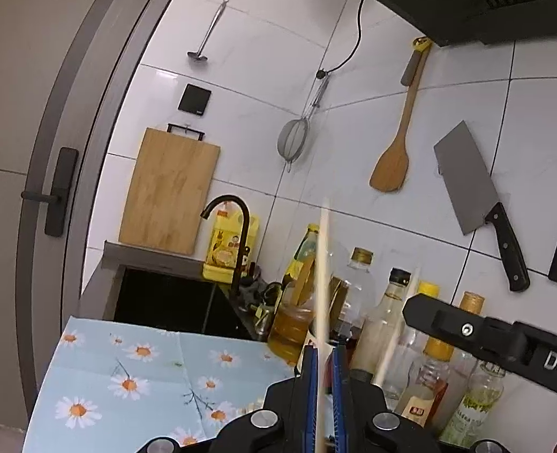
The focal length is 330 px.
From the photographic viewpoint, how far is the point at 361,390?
8.7 cm

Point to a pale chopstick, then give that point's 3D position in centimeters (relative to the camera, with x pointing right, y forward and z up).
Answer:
[322, 302], at (1.8, 13.2, -3.1)

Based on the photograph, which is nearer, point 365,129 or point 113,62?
point 365,129

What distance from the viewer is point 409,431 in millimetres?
64

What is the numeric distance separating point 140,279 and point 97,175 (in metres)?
0.36

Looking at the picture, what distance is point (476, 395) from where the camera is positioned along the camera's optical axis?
297 millimetres

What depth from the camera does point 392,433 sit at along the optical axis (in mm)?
64

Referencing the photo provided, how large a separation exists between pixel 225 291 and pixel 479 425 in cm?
79.1

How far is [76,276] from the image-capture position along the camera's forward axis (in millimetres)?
959

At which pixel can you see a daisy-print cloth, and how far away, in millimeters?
(127, 387), 388 millimeters

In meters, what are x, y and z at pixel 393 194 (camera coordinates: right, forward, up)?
(0.220, 0.613, 0.065)

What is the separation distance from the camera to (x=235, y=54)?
1016mm

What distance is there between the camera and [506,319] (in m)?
0.34

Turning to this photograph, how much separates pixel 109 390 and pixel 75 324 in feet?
0.65

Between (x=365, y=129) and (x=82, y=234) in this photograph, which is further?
(x=82, y=234)

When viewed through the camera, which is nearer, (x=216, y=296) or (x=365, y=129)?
(x=365, y=129)

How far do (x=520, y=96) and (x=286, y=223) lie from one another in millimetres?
758

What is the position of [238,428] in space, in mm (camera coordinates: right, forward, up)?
(-12, 71, -49)

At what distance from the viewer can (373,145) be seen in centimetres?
71.0

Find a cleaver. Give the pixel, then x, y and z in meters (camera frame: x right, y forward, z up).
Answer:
(480,205), at (0.286, 0.412, 0.039)
